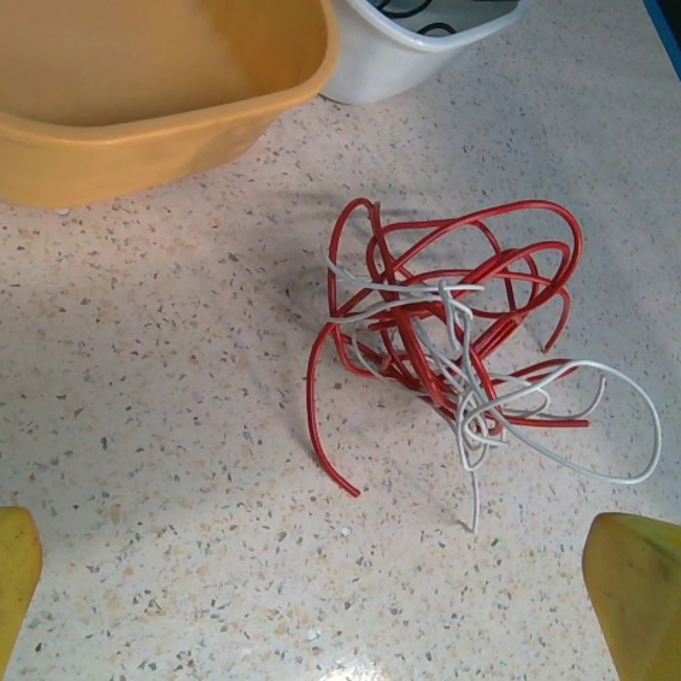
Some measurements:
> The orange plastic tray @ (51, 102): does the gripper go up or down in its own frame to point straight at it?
up
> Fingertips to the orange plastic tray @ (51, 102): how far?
around 20.9 centimetres
